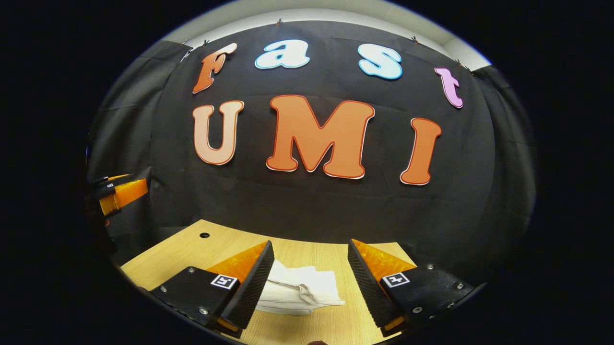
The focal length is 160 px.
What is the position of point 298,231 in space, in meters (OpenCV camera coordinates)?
(-0.043, 0.280, 0.652)

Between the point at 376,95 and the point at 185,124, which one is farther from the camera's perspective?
the point at 185,124

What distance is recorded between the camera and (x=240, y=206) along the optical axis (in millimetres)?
636

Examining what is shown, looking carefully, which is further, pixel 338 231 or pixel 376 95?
pixel 338 231

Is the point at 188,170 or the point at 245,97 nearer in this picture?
the point at 245,97

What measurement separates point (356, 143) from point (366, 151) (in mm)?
50

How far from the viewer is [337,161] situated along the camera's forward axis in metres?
0.52

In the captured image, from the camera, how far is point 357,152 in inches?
19.80

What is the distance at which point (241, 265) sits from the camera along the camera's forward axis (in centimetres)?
9.4

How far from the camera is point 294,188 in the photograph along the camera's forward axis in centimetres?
57.5

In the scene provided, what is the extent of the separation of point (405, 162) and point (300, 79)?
51.8cm

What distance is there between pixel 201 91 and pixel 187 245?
2.602ft

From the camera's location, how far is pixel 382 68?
1.329ft

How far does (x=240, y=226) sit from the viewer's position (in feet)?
2.22

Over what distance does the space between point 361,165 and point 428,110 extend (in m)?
0.41

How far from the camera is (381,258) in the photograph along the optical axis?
3.95 inches

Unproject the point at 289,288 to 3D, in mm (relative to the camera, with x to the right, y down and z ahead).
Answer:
(-52, 367, 329)
